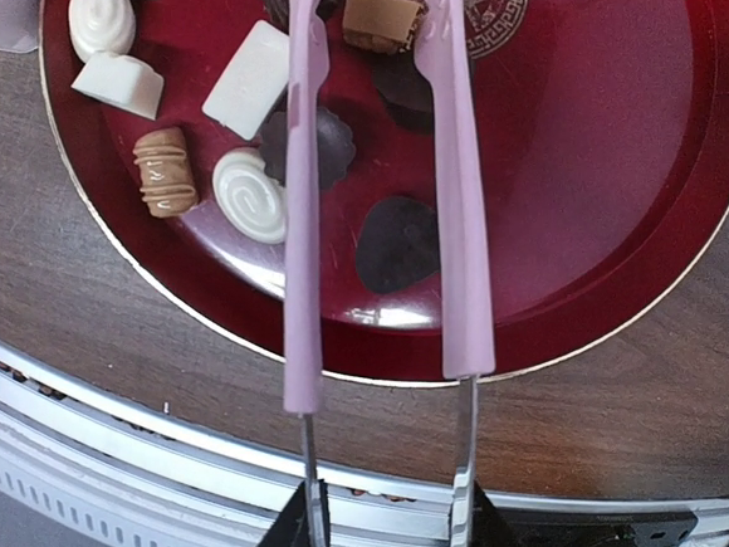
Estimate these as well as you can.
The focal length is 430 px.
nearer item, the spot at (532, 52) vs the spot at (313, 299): The spot at (313, 299).
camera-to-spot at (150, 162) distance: 133 mm.
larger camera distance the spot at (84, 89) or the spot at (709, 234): The spot at (709, 234).
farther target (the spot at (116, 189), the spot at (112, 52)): The spot at (116, 189).
